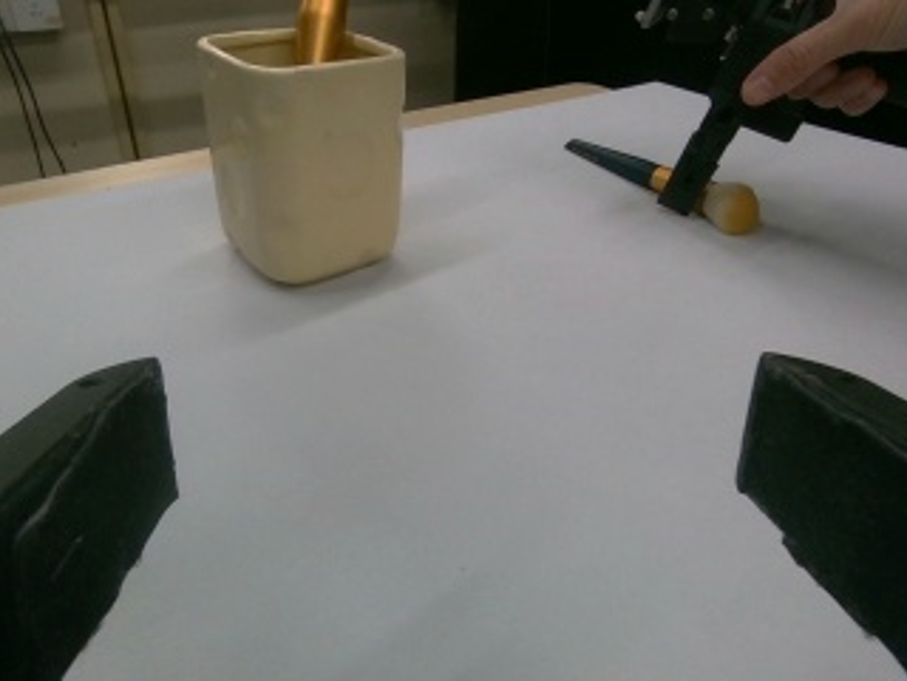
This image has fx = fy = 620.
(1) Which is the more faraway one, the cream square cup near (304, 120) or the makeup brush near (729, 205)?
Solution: The makeup brush.
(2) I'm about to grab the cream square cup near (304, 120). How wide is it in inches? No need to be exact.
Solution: 4 inches.
